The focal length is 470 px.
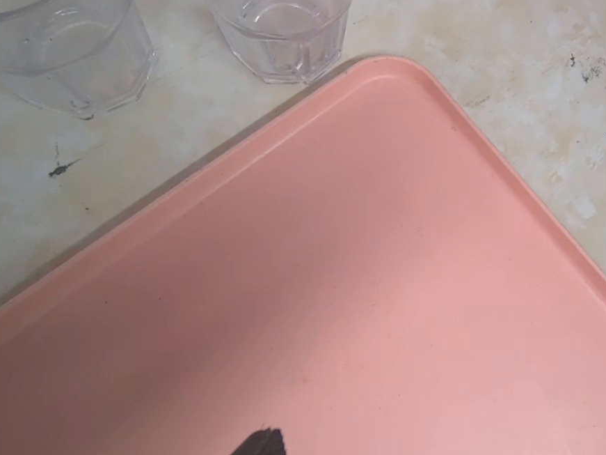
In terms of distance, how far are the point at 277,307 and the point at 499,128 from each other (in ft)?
0.55

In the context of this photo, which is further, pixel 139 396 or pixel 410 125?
pixel 410 125

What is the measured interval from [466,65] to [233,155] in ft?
0.51

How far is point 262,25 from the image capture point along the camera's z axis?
233 millimetres

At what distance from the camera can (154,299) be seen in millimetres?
267

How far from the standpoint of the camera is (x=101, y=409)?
0.26 m

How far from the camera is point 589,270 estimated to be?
243mm

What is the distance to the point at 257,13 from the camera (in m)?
0.22

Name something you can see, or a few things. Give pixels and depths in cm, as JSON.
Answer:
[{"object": "tray", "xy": [357, 226], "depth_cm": 26.8}]

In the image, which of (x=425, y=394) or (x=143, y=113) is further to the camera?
(x=143, y=113)

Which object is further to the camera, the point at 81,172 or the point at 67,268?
the point at 81,172

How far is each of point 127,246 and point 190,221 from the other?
2.9cm

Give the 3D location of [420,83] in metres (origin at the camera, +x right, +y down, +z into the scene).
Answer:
(0.072, -0.085, 0.281)

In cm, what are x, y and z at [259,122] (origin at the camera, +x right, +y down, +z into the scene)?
(-2.2, -5.8, 29.1)

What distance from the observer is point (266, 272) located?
0.27m

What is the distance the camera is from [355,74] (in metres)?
0.28

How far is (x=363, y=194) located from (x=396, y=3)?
0.13m

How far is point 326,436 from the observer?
24.5 cm
